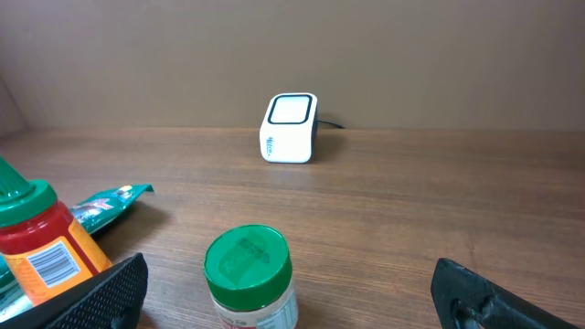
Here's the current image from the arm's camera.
Which of the two, the barcode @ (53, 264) or the jar lid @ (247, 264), is closer to the gripper's fingertips right now? The jar lid
Taking the green packet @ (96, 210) as the fixed target, in which direction, right or left, must the jar lid travel within the frame? Left
Which way, closer to the camera or farther from it, must the barcode be carried to arrive at the green packet? Farther
Within the camera frame, is the jar lid situated up or down from the green packet? Down
